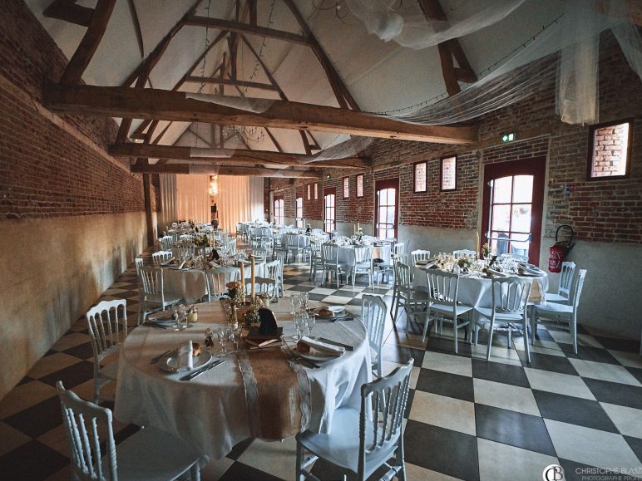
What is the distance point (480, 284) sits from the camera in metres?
3.70

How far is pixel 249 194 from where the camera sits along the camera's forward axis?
17460 millimetres

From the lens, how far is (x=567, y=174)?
471 cm

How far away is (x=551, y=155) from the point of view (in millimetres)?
4887

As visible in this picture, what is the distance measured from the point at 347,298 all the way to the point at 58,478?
14.0 ft

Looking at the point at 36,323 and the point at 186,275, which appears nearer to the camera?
the point at 36,323

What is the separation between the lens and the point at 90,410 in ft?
3.52

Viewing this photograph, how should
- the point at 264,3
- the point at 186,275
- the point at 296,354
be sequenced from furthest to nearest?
the point at 264,3 → the point at 186,275 → the point at 296,354

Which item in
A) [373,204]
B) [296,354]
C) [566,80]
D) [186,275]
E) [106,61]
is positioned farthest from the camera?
[373,204]

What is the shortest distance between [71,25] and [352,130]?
4.05 metres

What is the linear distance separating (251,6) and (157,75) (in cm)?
245

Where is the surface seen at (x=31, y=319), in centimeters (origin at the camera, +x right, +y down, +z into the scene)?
(-287, 78, 299)

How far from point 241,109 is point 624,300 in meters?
5.47

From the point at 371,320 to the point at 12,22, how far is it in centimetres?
424

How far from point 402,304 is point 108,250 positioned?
5.55m

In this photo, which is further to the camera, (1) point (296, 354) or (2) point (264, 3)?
(2) point (264, 3)

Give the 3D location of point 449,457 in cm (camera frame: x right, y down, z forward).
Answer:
(80, 137, 211)

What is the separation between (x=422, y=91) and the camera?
6.36m

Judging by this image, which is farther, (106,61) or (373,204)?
(373,204)

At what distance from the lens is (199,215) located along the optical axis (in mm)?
16363

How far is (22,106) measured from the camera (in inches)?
122

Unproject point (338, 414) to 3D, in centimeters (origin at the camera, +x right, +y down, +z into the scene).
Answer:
(8, 95, 177)

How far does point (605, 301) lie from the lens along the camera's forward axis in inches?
170
